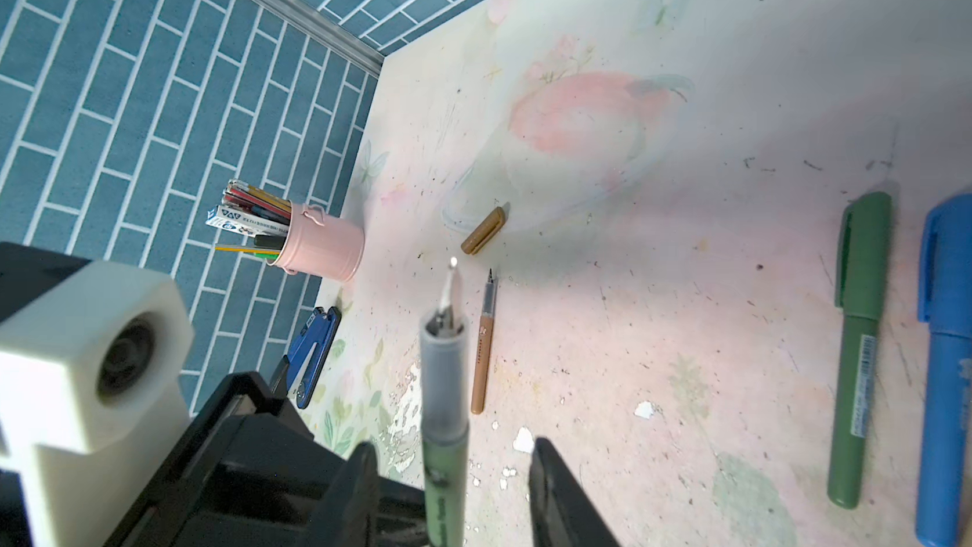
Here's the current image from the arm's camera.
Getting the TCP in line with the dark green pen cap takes 20.6 cm right and 0.2 cm up.
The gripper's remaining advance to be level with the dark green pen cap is 11.1 cm.
